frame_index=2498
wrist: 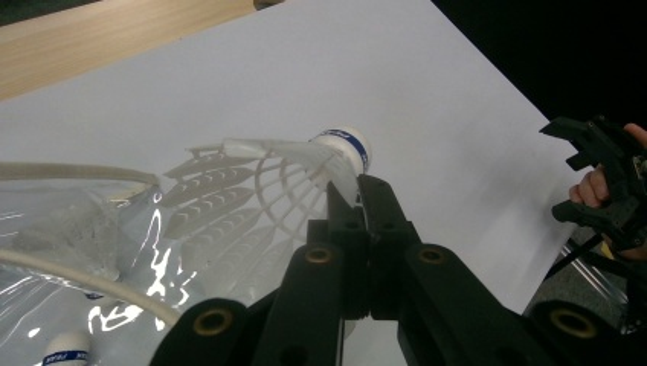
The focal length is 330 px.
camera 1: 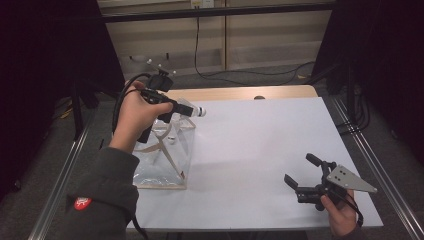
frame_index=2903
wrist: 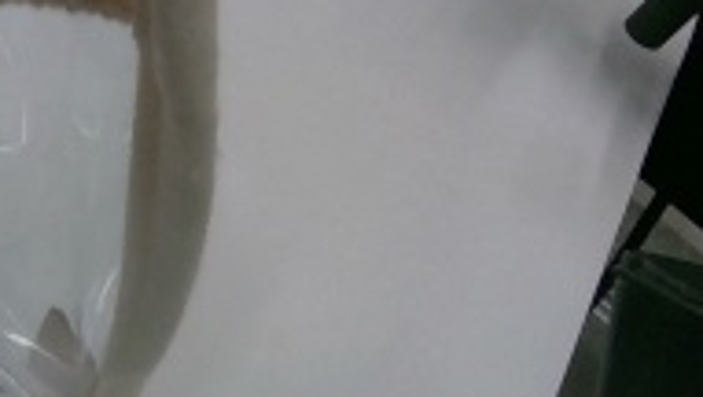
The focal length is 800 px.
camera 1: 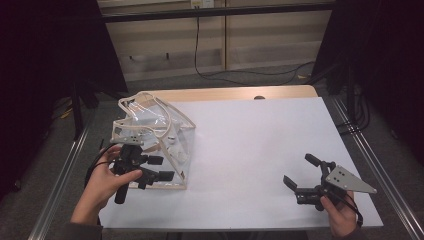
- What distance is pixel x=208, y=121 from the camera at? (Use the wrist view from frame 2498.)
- 35.5 centimeters.
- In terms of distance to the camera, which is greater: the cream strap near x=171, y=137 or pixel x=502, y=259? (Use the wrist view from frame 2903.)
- Pixel x=502, y=259.
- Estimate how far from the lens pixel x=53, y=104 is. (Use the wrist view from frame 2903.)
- 26.1 centimeters.
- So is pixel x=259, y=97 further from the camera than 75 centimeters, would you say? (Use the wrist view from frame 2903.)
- Nope.
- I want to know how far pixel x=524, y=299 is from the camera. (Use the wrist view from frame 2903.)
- 34.0 centimeters.
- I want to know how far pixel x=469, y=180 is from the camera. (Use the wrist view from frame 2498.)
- 43.2 centimeters.
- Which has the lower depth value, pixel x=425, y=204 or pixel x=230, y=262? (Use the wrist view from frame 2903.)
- Pixel x=230, y=262.
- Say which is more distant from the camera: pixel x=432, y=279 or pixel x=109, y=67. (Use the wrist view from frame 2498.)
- Pixel x=109, y=67.
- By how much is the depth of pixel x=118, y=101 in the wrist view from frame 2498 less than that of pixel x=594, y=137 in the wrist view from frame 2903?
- 11.0 centimeters.
